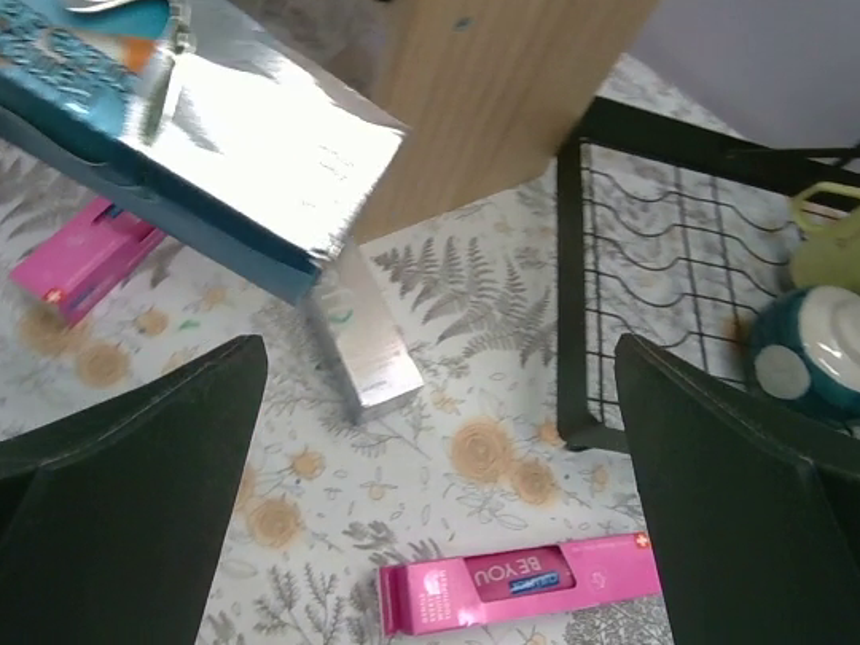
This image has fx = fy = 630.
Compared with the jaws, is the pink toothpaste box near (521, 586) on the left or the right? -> right
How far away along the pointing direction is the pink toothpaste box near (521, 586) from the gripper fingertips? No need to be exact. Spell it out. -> one centimetre
